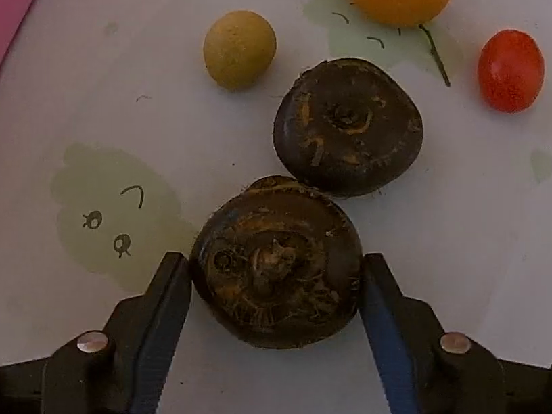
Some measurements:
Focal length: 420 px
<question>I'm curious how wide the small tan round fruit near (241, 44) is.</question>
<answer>1.1 inches</answer>
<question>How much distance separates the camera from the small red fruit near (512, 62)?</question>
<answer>4.9 inches</answer>
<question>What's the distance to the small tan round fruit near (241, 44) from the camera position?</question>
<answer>5.3 inches</answer>
